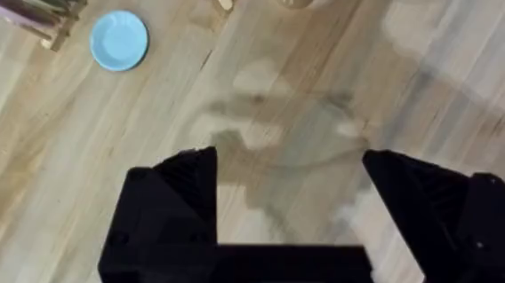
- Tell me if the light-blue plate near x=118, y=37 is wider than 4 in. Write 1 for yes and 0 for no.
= 0
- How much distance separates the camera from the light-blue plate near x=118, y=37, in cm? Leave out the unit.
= 43.0
